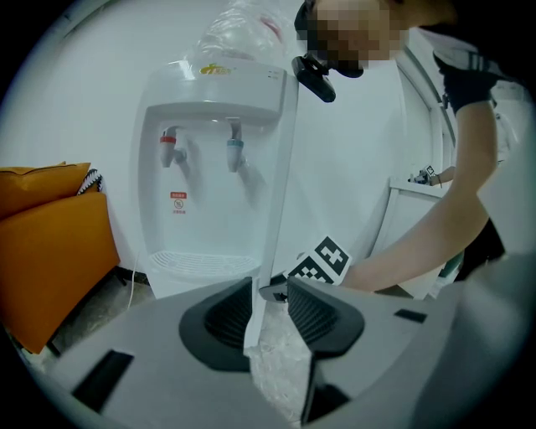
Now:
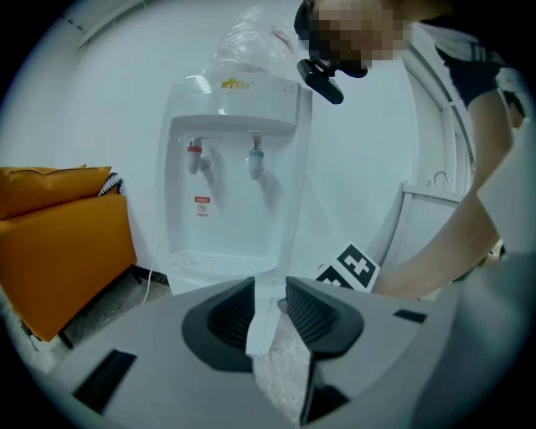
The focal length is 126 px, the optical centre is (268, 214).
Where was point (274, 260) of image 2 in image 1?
[257, 258]
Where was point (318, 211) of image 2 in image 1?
[304, 206]
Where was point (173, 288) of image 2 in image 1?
[155, 291]
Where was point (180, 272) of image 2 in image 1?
[159, 274]
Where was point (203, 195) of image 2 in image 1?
[179, 190]
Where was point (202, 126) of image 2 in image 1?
[178, 115]
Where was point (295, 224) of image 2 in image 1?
[278, 221]
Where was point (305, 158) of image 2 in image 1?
[289, 149]
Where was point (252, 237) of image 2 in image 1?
[233, 235]
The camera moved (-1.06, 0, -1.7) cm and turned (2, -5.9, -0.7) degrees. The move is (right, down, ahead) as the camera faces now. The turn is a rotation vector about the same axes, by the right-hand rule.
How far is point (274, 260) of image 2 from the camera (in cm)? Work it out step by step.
Match in image 1: (257, 258)
Lens distortion: small
Without the rotation = (257, 258) rotated by (-2, 5.9, 0.7) degrees = (269, 263)
Disparity in x = 269 − 274 = -5 px, too small to triangulate
Depth by eye ≈ 27.7 cm
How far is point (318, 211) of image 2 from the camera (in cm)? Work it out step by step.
Match in image 1: (304, 206)
Lens distortion: small
Without the rotation = (304, 206) rotated by (-2, 5.9, 0.7) degrees = (319, 211)
Disparity in x = 319 − 318 = 1 px, too small to triangulate
Depth by eye ≈ 54.3 cm
